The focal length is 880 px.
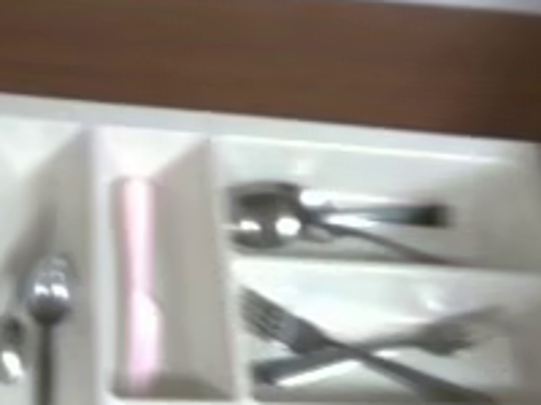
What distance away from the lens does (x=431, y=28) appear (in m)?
0.830

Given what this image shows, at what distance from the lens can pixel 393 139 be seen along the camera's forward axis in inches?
25.79

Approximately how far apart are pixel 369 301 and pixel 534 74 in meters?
0.334

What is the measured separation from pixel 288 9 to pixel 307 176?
0.201 metres

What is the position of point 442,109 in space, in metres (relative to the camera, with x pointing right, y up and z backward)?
(0.138, 0.075, -0.771)

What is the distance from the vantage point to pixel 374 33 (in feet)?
2.631

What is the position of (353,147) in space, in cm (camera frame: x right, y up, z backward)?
(5.5, 3.8, -64.0)

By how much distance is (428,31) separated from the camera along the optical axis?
0.827 metres

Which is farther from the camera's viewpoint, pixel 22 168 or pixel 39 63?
pixel 39 63

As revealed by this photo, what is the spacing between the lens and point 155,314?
0.560m

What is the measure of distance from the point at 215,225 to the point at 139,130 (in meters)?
0.083

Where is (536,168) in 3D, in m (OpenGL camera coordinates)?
(0.190, 0.023, -0.686)

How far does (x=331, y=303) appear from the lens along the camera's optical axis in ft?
1.964

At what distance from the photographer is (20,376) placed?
50.3 cm

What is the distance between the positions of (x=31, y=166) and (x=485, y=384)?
0.341 m

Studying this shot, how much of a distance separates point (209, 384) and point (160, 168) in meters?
0.166

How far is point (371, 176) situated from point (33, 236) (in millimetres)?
250

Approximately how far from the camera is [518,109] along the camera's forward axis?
801 mm

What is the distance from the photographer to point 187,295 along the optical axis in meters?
0.565
